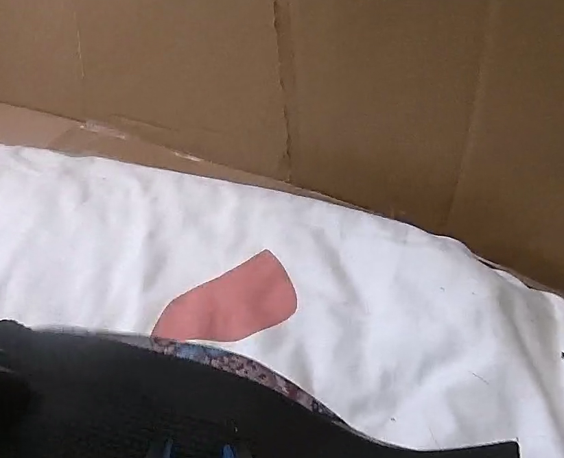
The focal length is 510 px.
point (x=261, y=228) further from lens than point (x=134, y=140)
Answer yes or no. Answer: No.
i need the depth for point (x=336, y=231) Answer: 295 mm.
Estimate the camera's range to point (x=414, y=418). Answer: 205 mm.
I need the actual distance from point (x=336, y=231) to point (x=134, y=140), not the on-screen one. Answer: 205 mm.
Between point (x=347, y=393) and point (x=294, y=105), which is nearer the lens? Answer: Point (x=347, y=393).
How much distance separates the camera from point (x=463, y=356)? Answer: 226 mm.
